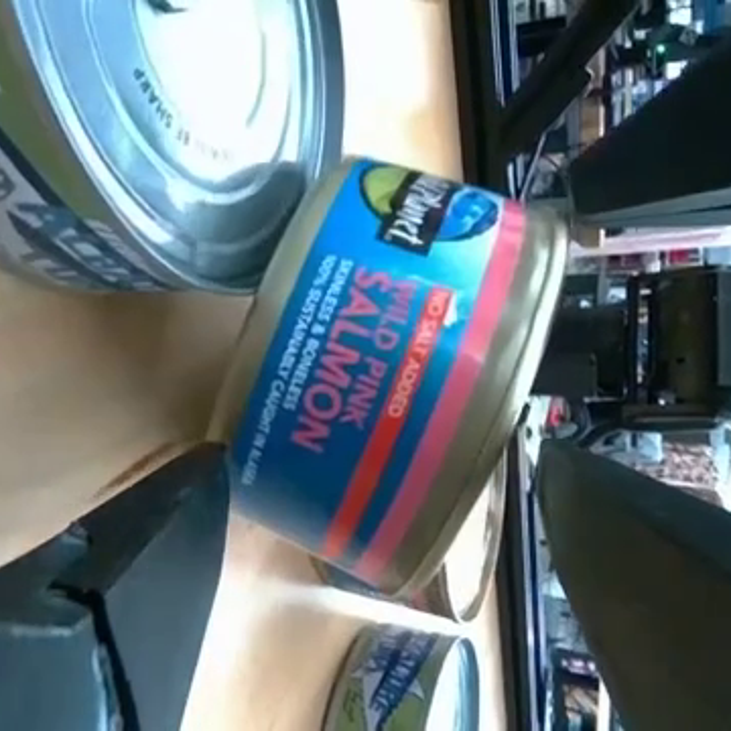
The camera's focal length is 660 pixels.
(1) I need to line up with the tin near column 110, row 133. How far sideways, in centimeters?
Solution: 3.6 cm to the left
